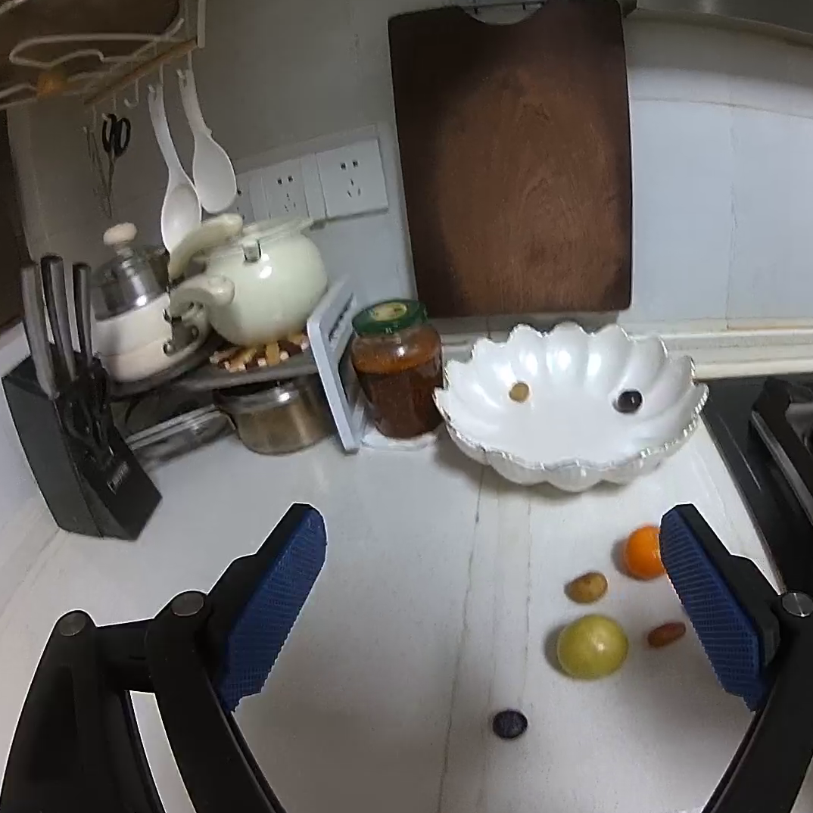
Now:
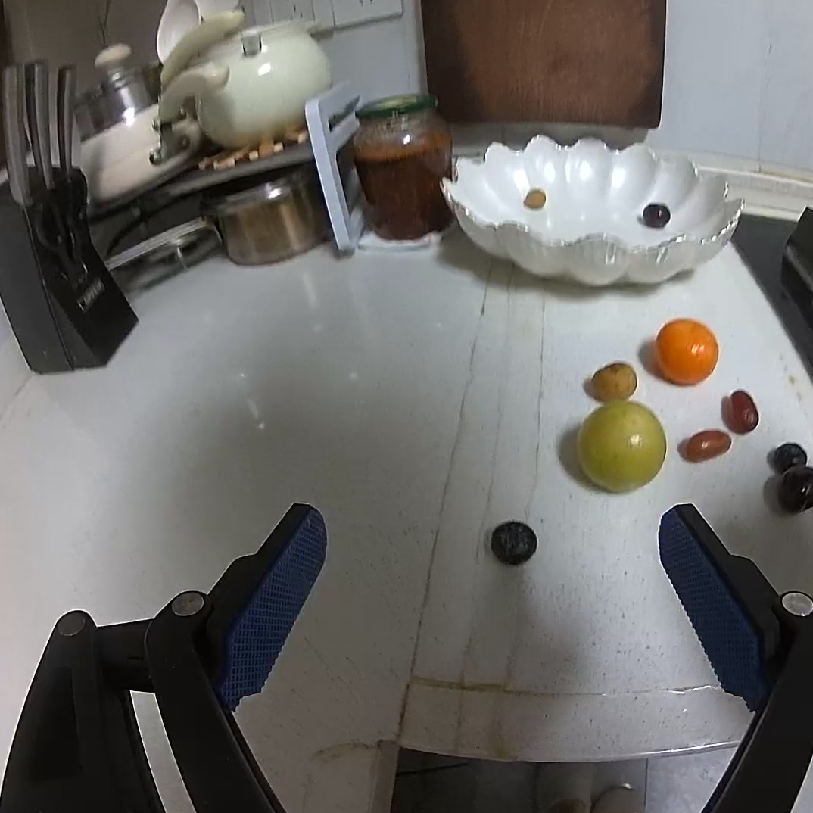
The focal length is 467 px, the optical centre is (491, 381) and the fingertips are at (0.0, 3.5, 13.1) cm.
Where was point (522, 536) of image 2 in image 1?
[516, 721]
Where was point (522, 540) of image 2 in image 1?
[516, 724]
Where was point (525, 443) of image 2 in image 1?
[517, 645]
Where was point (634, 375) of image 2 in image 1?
[605, 582]
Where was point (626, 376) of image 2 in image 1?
[598, 584]
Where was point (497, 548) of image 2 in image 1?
[497, 729]
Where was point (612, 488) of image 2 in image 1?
[586, 677]
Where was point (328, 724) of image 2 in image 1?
out of view
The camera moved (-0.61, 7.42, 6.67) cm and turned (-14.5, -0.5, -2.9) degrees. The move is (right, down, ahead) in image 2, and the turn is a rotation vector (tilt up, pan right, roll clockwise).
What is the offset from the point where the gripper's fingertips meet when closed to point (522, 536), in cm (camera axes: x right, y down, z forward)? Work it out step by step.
Same point in image 1: (516, 721)
Lens distortion: too large to triangulate
Depth by eye ≈ 21.7 cm
Right of the camera ≈ 1.5 cm
Down from the camera ≈ 7.5 cm
Offset = (right, down, depth) - fingertips = (1.5, 7.5, 21.7) - (0.0, 3.5, 13.1) = (1.5, 4.0, 8.6) cm
Would the fingertips close on that exact spot? no
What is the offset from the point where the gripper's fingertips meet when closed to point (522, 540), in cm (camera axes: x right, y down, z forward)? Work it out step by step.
Same point in image 1: (516, 724)
Lens distortion: too large to triangulate
Depth by eye ≈ 21.6 cm
Right of the camera ≈ 1.5 cm
Down from the camera ≈ 7.7 cm
Offset = (right, down, depth) - fingertips = (1.5, 7.7, 21.6) - (0.0, 3.5, 13.1) = (1.5, 4.2, 8.5) cm
Would the fingertips close on that exact spot? no
